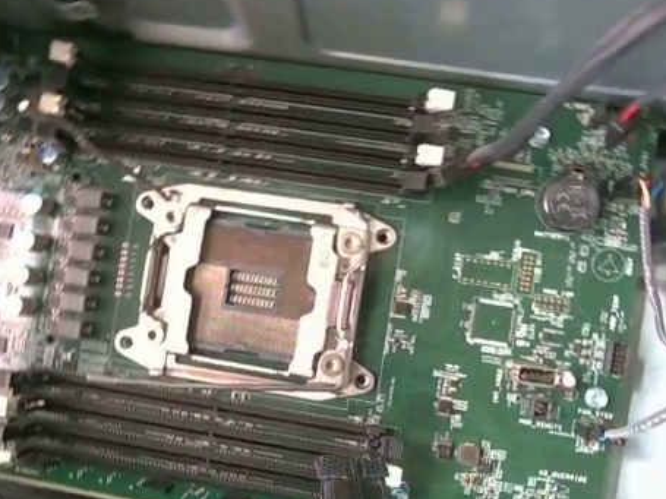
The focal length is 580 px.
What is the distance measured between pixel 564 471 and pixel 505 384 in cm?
3.9

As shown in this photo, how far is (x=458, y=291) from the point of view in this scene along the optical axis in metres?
0.22

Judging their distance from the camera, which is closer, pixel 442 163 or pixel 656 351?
pixel 442 163

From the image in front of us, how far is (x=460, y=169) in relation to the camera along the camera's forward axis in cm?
20.2

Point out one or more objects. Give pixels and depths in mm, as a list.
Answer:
- motherboard (499,328): 218 mm
- empty processor socket (252,290): 223 mm

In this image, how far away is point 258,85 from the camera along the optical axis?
22.9 centimetres

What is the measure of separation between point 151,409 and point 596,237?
18.4 cm

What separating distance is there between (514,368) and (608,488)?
0.06 m

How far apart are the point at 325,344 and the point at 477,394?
61 millimetres

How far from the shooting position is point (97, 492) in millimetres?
217

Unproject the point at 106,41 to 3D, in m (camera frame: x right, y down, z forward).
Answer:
(-0.092, -0.084, 0.237)

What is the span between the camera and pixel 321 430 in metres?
0.21

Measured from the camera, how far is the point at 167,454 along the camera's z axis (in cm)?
21.8

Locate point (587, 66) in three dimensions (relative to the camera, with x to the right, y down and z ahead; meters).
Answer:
(0.063, -0.045, 0.146)

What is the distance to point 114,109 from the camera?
23.2cm

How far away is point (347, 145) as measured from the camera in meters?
0.22
